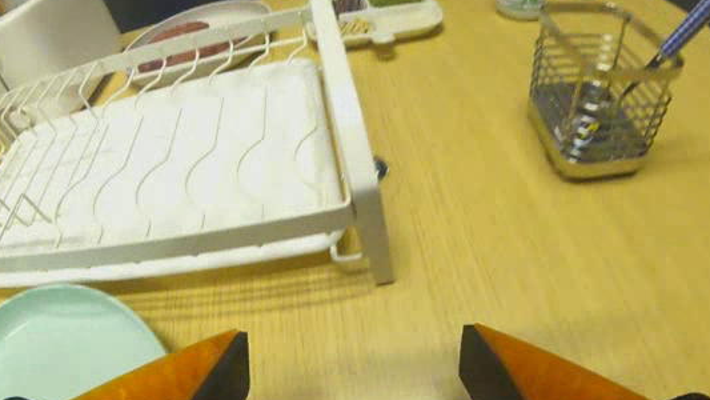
Given the spoon located at <698, 15> and the spot at <172, 195>, return the one closer to the camera.
spoon located at <698, 15>
Given the white dish rack located at <159, 168> and the wooden table located at <628, 299>, return the one closer to the camera.
wooden table
Given the pale green plate located at <47, 347> and the white toaster located at <36, 27>, return the one closer to the camera.
pale green plate
Given the spot at <47, 43> and the spot at <92, 10>, return the one closer to the camera.
spot at <47, 43>
Given the spot at <597, 175> and the spot at <372, 106>, return the one closer to the camera.
spot at <597, 175>
Given the spot at <512, 186> and the spot at <401, 296>, return the one closer to the camera.
spot at <401, 296>
What's the 3D distance the pale green plate located at <47, 347> to the white dish rack located at <159, 168>, in centimeters? A rough figure will do. Digits only.
18
